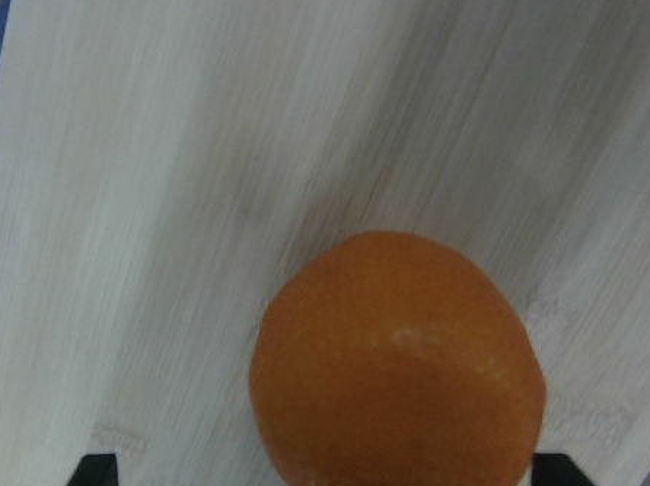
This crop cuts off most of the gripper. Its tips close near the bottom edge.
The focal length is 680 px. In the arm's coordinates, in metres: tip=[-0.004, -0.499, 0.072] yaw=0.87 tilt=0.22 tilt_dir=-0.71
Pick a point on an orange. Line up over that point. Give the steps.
Orange: at (392, 386)
Spot straight below the gripper: (318, 471)
Error right in the image: about 0.015 m
Error up in the image: about 0.029 m
Image right, in the arm's axes = (cos(yaw), sin(yaw)) = (cos(0.87), sin(0.87)) = (0.645, 0.764)
Image up, in the arm's axes = (-sin(yaw), cos(yaw)) = (-0.764, 0.645)
Move = error right * image right + error up * image up = 0.015 * (0.645, 0.764) + 0.029 * (-0.764, 0.645) = (-0.012, 0.030) m
Target = tip + move = (-0.004, -0.499) + (-0.012, 0.030) = (-0.016, -0.469) m
Distance to move = sqrt((-0.012)^2 + 0.030^2) = 0.032 m
Lined up before the move (within 0.02 m)? 0.032 >= 0.02, so no
